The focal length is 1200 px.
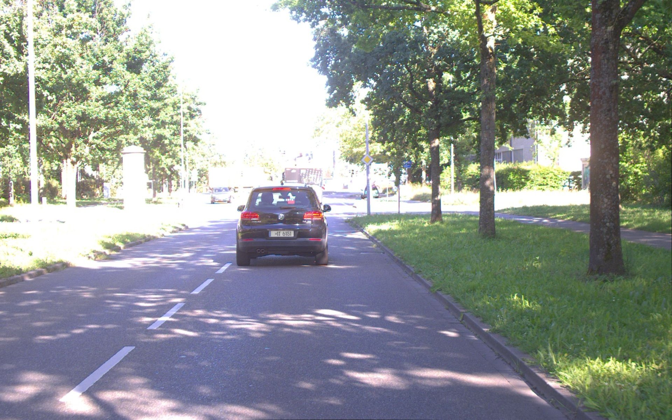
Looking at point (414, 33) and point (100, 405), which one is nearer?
point (100, 405)

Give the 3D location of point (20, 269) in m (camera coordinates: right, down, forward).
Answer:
(-5.75, 1.16, 22.02)

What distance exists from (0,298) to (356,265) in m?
8.13

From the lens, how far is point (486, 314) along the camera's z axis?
1342 centimetres

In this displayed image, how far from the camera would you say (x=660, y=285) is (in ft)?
50.8

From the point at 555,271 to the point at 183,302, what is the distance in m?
5.91

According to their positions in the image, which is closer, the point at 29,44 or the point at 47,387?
the point at 47,387

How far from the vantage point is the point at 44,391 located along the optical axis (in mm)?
9029

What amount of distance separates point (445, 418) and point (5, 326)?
7385 mm

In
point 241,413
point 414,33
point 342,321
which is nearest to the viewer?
point 241,413

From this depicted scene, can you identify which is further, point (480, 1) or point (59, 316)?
point (480, 1)

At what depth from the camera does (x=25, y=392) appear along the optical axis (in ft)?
29.5

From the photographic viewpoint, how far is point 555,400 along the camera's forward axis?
8706 millimetres

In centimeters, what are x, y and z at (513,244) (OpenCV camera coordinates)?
(397, 85, 2650)

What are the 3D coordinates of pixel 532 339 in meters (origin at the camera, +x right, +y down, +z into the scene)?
(1.85, 1.23, 11.14)

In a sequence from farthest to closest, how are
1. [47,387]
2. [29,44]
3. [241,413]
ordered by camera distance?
1. [29,44]
2. [47,387]
3. [241,413]

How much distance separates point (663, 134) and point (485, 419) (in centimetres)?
3924

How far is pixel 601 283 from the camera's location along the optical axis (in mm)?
16309

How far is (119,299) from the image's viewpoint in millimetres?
16823

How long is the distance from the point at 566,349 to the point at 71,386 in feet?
13.7

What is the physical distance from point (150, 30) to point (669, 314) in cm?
3909

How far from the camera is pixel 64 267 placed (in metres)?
24.3

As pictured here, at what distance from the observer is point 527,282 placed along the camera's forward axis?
53.1ft
